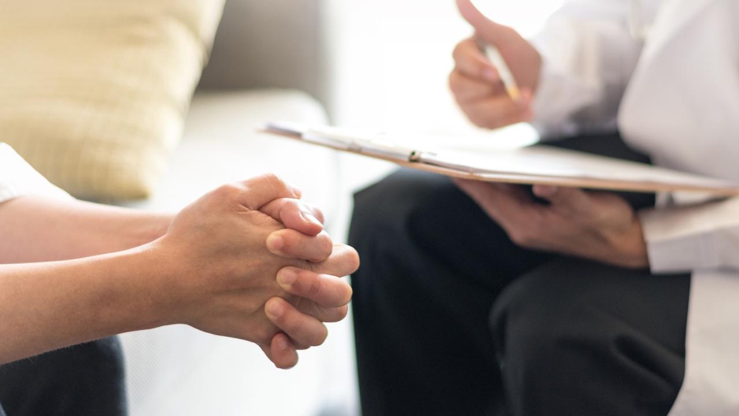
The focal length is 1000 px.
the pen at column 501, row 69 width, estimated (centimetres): 0.9
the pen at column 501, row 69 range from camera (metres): 0.835
